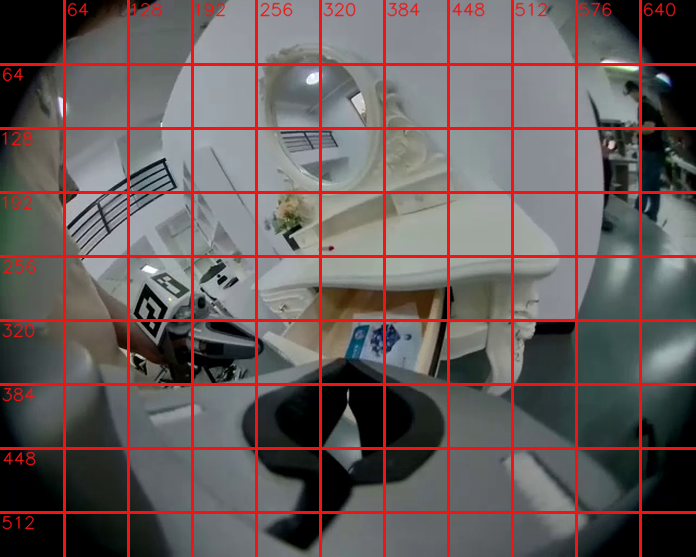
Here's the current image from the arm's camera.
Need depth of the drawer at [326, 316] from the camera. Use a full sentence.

The camera is separated from the drawer at [326, 316] by 44.7 cm.

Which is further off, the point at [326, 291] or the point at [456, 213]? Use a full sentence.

Of the two, the point at [326, 291] and the point at [456, 213], the farther is the point at [326, 291].

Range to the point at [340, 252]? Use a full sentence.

The picture puts the point at [340, 252] at a depth of 48.5 cm.

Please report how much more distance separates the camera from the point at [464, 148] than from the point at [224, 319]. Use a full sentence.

The depth of the point at [464, 148] exceeds that of the point at [224, 319] by 15.1 cm.

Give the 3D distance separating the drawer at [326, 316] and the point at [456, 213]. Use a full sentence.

The estimated distance from the point at [456, 213] to the drawer at [326, 316] is 42.5 cm.

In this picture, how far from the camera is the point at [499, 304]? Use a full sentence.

The point at [499, 304] lies at roughly 21.0 cm from the camera.

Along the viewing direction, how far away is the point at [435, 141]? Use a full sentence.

Measured from the camera, the point at [435, 141] is 38.7 cm away.

